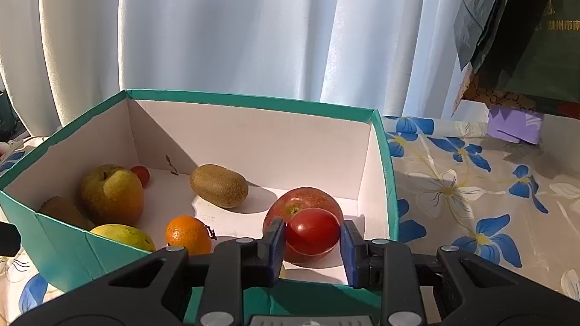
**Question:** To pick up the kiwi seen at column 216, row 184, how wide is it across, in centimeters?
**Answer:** ~4 cm.

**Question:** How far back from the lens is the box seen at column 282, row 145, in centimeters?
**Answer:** ~32 cm.

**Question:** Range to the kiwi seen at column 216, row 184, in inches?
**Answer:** ~12 in.

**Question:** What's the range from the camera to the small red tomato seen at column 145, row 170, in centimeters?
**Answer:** ~33 cm.

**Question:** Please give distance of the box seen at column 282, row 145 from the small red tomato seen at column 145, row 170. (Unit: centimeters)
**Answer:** ~16 cm.

